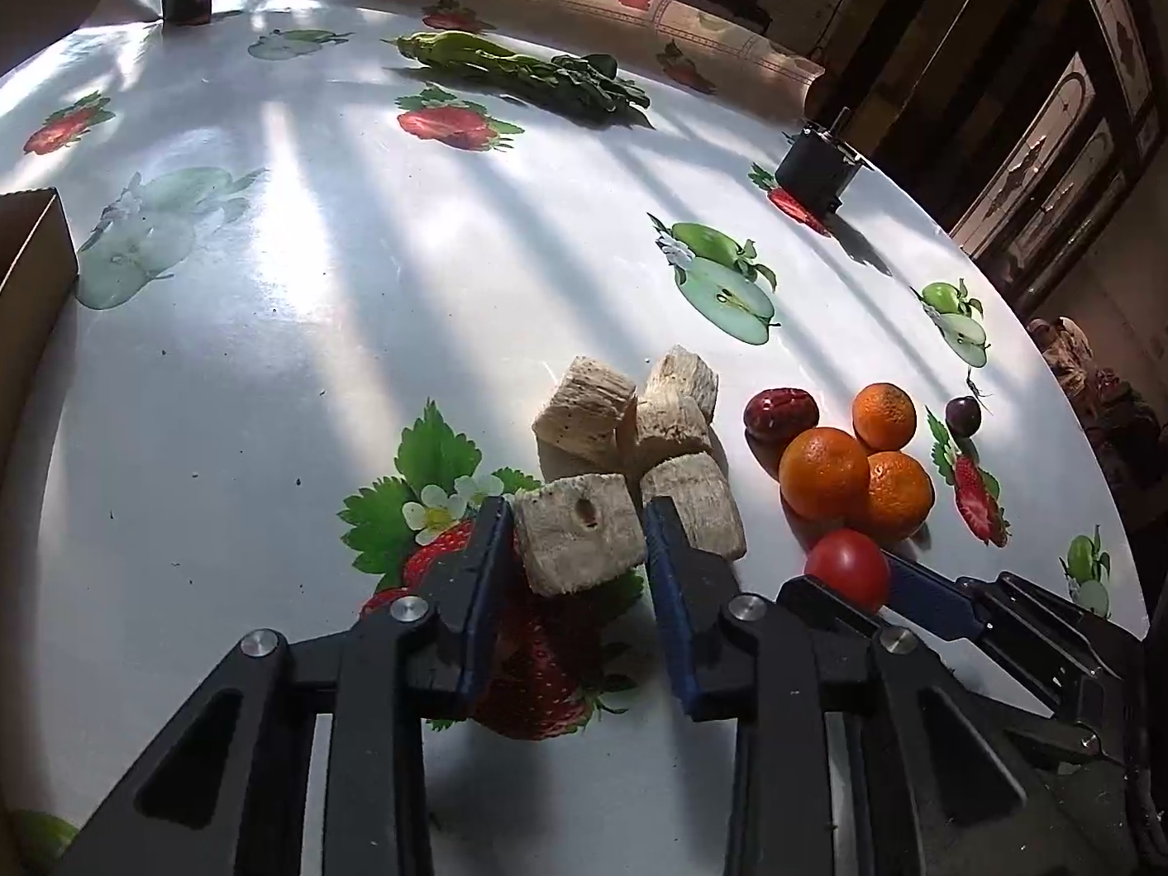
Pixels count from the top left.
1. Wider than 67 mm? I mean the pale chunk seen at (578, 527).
Nope
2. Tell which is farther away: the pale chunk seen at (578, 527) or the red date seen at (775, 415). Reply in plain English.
The red date is the farther one.
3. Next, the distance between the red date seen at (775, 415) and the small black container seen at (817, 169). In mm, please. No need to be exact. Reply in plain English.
About 284 mm, straight-line.
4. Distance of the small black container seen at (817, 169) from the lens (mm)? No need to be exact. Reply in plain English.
356 mm.
